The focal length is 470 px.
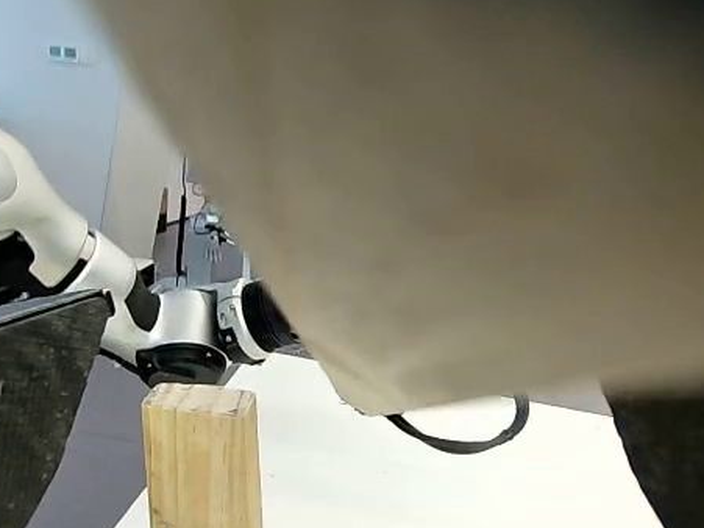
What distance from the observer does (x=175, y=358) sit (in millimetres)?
371

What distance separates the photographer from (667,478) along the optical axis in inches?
3.12

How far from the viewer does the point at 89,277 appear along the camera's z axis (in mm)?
357

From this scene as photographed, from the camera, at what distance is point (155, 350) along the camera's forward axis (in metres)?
0.373

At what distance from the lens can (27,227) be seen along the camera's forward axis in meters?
0.309

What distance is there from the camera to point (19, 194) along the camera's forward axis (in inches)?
11.76

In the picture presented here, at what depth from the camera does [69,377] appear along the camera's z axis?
3.29 inches
